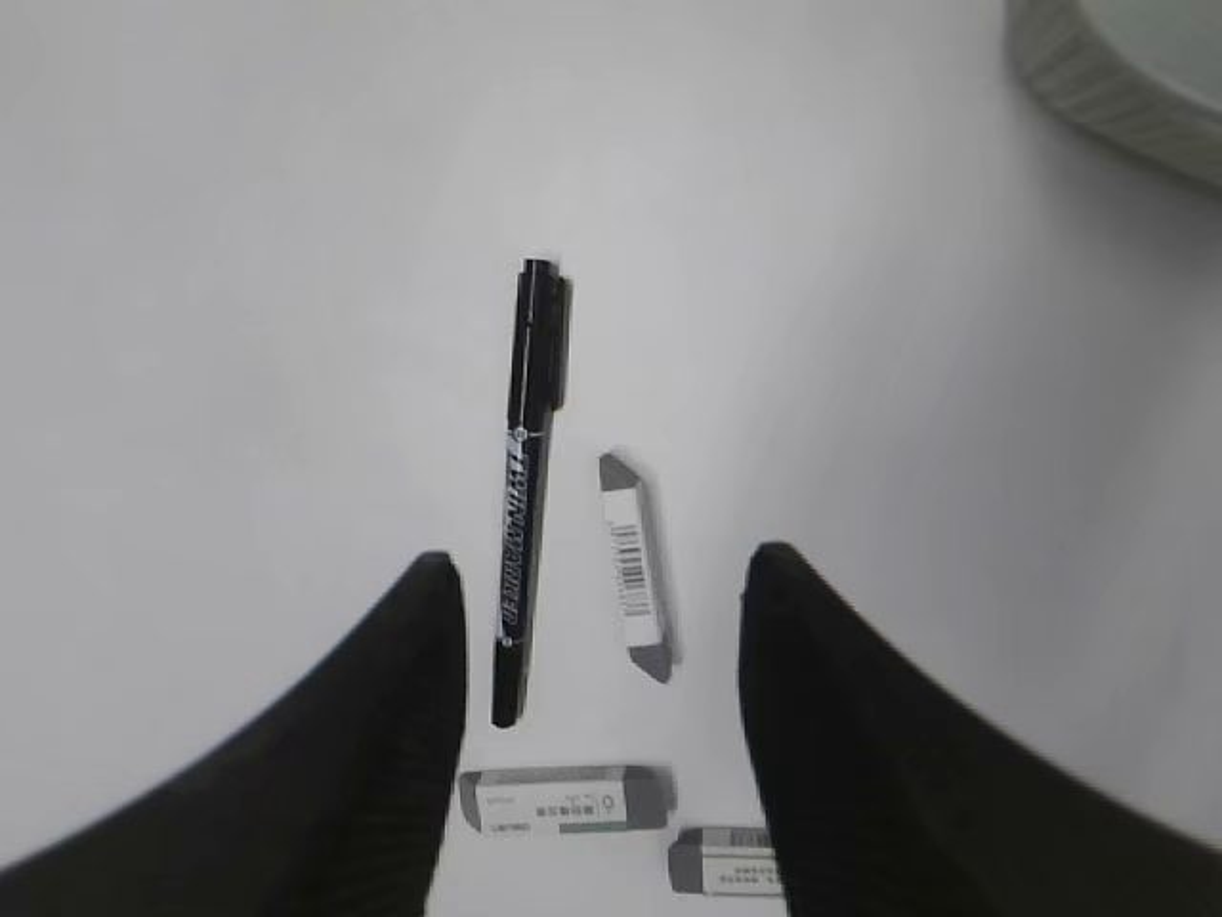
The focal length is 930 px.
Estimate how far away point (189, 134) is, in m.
0.273
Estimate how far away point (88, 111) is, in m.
0.276
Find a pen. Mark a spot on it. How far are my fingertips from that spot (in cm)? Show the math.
Where the fingertips would meet: at (605, 619), depth ≈ 12.1 cm
Pen: at (526, 490), depth ≈ 26.5 cm
Forward = object depth − fingertip depth = 26.5 − 12.1 = 14.4 cm
Right of the fingertips ≈ -2.4 cm
Down from the fingertips ≈ -0.6 cm
Distance = √(forward² + right² + down²) = √(14.4² + (-2.4)² + (-0.6)²) = 14.6 cm
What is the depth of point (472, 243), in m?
0.266
